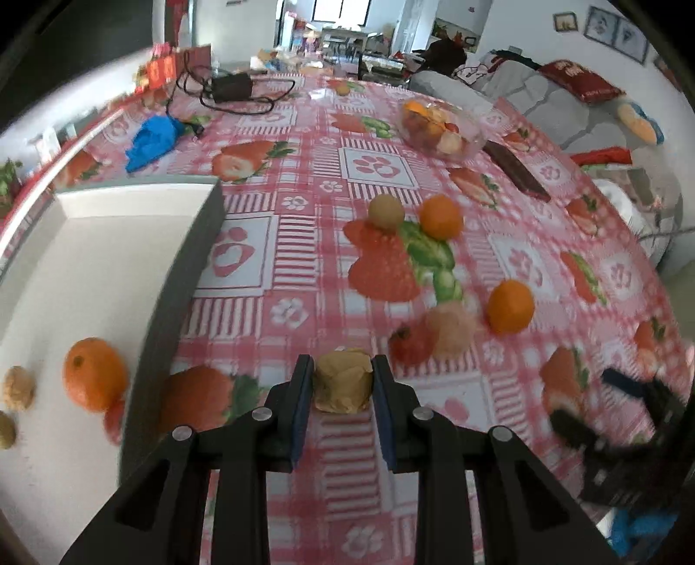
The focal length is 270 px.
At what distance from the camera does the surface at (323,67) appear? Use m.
Maybe 0.674 m.
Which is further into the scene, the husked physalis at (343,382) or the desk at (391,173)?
The desk.
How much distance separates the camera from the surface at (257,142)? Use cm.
Roughly 24.5 cm.
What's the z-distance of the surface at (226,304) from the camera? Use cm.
Its depth is about 14.1 cm.
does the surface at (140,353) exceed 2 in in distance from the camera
Yes
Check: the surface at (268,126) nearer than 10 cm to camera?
No
